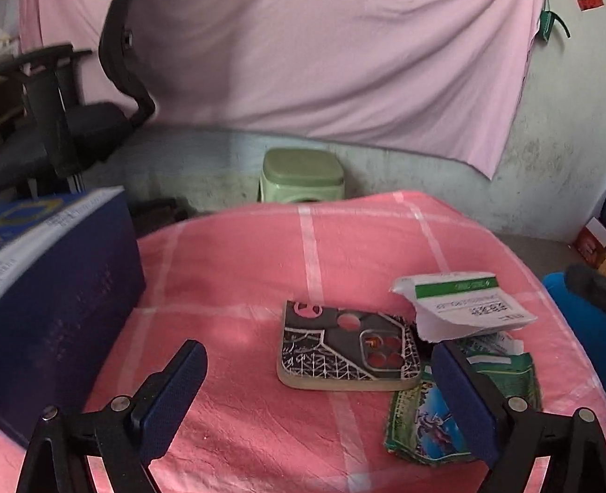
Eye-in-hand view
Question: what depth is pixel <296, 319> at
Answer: It's 14.9 centimeters away.

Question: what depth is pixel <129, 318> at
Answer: It's 14.5 centimeters away.

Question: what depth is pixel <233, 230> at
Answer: It's 20.8 centimeters away.

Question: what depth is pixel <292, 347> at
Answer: It's 13.3 centimeters away.

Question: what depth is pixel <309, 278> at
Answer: It's 18.1 centimeters away.

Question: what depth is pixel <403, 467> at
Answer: It's 8.9 centimeters away.

